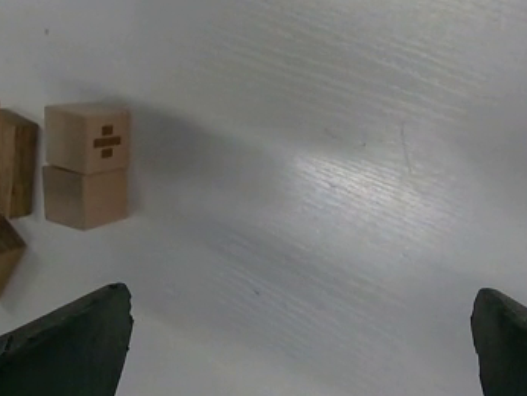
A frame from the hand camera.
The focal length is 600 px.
Input: If each half of the frame held a separate inventory, which half's inventory, left or right, would contain the plain cube near (81,201)?
Output: left
Input: If I poke the plain cube near (81,201) on its right side, will it slide toward the centre of the photo?
Output: no
